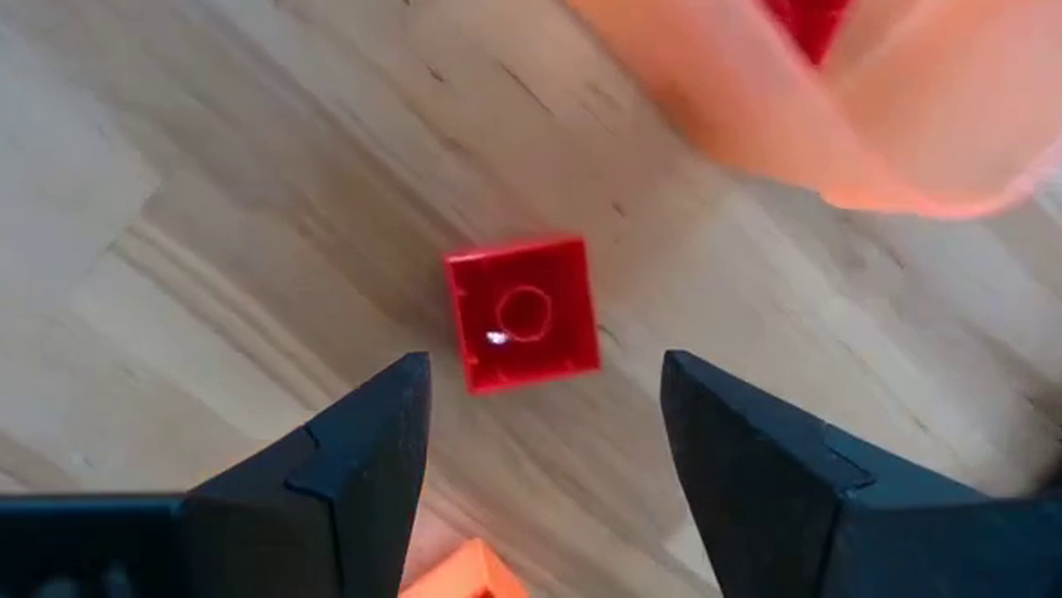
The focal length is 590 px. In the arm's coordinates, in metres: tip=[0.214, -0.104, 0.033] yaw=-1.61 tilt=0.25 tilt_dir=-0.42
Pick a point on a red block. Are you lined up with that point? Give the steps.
Red block: pixel (519, 283)
Spot straight below the gripper: (530, 340)
Gap right in the image ≈ -0.004 m
Gap up in the image ≈ 0.014 m
Image right, in the arm's axes = (cos(yaw), sin(yaw)) = (cos(-1.61), sin(-1.61)) = (-0.039, -0.999)
Image up, in the arm's axes = (-sin(yaw), cos(yaw)) = (0.999, -0.039)
Move = gap right * image right + gap up * image up = -0.004 * (-0.039, -0.999) + 0.014 * (0.999, -0.039) = (0.014, 0.003) m
New position = tip + move = (0.214, -0.104) + (0.014, 0.003) = (0.228, -0.101) m
Length of the move = sqrt(0.014^2 + 0.003^2) = 0.014 m
Lined up (within 0.02 m)? 0.014 < 0.02, so yes
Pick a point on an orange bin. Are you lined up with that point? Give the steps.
Orange bin: pixel (915, 128)
Spot straight below the gripper: (530, 340)
Gap right in the image ≈ 0.113 m
Gap up in the image ≈ 0.053 m
Image right, in the arm's axes = (cos(yaw), sin(yaw)) = (cos(-1.61), sin(-1.61)) = (-0.039, -0.999)
Image up, in the arm's axes = (-sin(yaw), cos(yaw)) = (0.999, -0.039)
Move = gap right * image right + gap up * image up = 0.113 * (-0.039, -0.999) + 0.053 * (0.999, -0.039) = (0.049, -0.115) m
New position = tip + move = (0.214, -0.104) + (0.049, -0.115) = (0.263, -0.219) m
Length of the move = sqrt(0.049^2 + (-0.115)^2) = 0.125 m
Lined up (within 0.02 m)? 0.125 >= 0.02, so no
